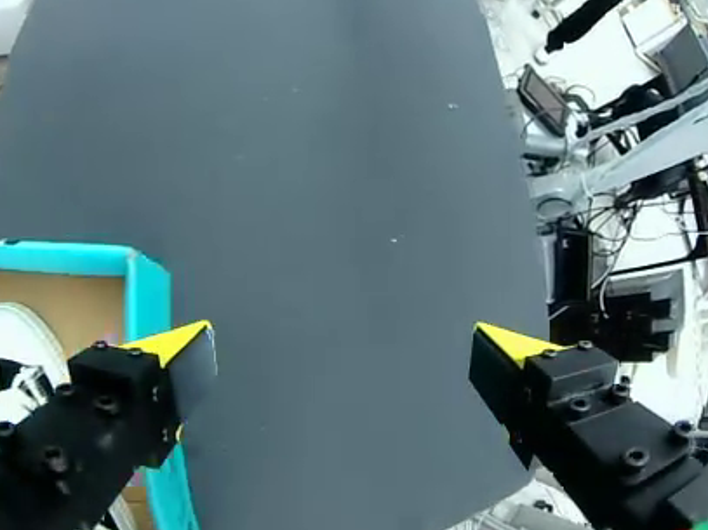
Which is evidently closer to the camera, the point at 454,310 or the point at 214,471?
the point at 214,471

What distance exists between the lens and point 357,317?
36.1 centimetres

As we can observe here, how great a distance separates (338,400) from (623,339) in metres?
1.237

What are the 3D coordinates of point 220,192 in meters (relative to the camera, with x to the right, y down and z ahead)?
(-0.125, -0.065, 0.322)

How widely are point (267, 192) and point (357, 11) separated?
28.2 cm

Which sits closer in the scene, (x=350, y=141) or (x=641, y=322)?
(x=350, y=141)

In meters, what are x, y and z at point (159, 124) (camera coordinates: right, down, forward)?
(-0.191, -0.131, 0.303)

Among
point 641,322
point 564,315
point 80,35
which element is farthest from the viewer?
point 564,315

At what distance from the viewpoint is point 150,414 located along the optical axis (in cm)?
7.3

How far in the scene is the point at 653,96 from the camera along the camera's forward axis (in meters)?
1.137

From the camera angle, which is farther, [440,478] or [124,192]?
[440,478]

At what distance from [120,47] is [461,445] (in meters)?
0.599

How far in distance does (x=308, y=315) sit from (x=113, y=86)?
1.012 feet

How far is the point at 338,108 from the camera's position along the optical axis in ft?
1.223

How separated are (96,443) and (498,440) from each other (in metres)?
0.474

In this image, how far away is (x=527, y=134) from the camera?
1120 millimetres

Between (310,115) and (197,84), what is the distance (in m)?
0.126

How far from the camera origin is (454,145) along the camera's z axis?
426mm

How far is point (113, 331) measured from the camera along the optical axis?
0.273 m

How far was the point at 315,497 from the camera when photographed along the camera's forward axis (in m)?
0.327

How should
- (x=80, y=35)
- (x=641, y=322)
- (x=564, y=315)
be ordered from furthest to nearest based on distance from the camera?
(x=564, y=315) → (x=641, y=322) → (x=80, y=35)

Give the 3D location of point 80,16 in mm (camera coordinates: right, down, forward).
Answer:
(-326, -274, 266)

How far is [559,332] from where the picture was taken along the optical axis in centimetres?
136.3
